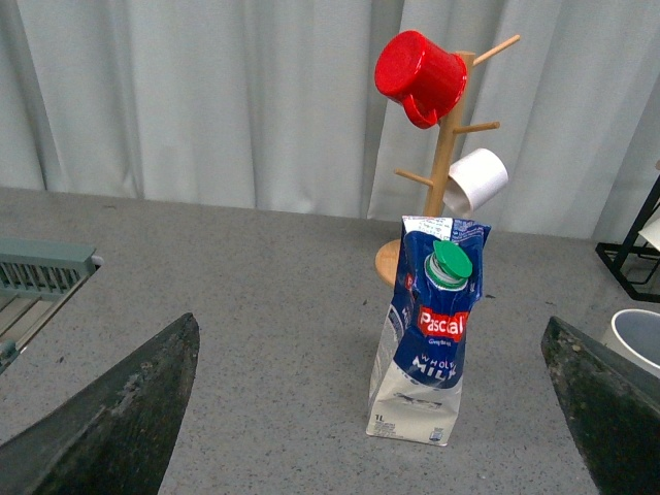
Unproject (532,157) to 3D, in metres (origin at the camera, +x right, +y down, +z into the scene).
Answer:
(0.318, -0.151, 0.641)

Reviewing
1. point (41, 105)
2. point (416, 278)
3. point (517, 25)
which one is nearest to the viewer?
point (416, 278)

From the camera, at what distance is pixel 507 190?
0.674 metres

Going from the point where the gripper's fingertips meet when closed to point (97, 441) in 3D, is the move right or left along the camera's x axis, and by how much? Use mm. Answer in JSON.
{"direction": "left", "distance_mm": 45}

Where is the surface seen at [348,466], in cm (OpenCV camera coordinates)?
(1.6, 18.3, 35.3)

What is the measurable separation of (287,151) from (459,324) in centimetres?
48.1

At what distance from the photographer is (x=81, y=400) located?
0.069 meters

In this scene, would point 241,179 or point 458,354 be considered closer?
point 458,354

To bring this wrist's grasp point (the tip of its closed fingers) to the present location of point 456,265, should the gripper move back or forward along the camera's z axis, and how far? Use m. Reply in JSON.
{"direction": "forward", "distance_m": 0.174}

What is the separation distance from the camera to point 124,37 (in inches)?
23.81

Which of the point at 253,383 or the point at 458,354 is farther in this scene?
the point at 253,383

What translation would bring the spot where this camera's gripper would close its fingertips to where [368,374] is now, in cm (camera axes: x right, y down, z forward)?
(3.3, 10.7, 33.5)

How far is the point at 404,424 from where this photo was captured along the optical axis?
35.8cm

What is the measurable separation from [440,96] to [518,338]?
0.297 m

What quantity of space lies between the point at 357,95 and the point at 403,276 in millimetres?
369

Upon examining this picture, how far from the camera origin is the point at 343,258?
2.024 ft

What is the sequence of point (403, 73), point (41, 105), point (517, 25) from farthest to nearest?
point (41, 105)
point (517, 25)
point (403, 73)

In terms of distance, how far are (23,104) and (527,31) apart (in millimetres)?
782

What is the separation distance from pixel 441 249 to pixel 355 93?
40.3 centimetres

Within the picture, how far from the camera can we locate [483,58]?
1.474 feet

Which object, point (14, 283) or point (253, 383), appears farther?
point (14, 283)

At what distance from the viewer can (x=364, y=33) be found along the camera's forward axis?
0.565 meters

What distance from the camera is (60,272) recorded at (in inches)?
22.87

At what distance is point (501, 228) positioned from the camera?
2.353ft

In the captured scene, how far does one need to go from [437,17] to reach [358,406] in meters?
0.499

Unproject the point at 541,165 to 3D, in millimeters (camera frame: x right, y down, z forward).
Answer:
(335, -140, 645)

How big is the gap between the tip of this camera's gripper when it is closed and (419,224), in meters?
0.214
